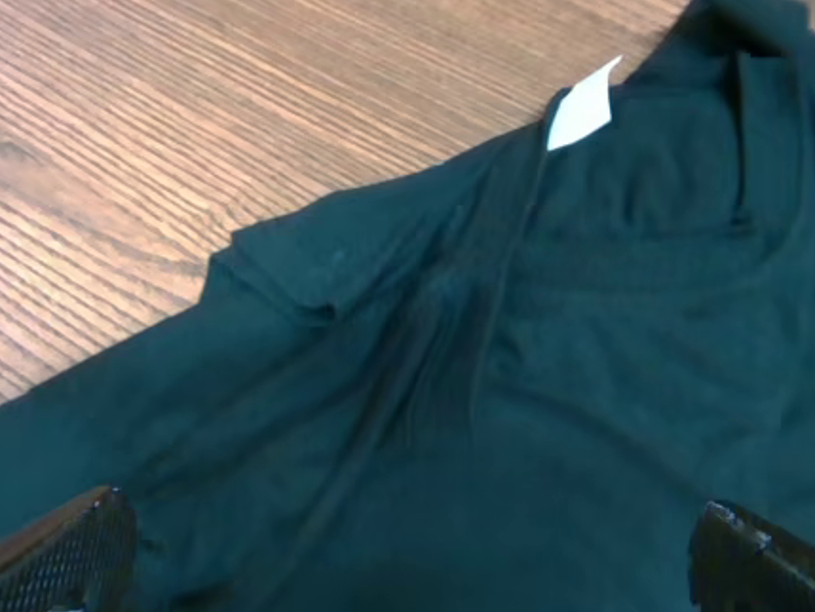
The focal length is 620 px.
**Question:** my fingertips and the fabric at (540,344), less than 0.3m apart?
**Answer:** yes

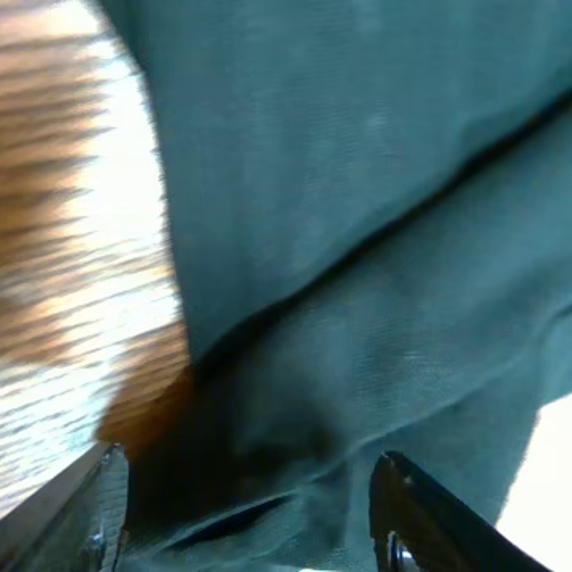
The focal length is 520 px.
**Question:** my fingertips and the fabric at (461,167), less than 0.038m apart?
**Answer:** no

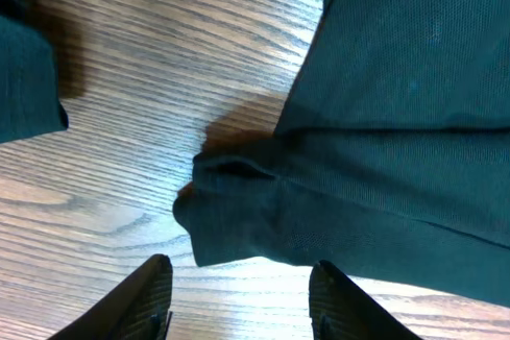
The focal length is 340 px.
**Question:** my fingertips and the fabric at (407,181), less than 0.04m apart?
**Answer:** no

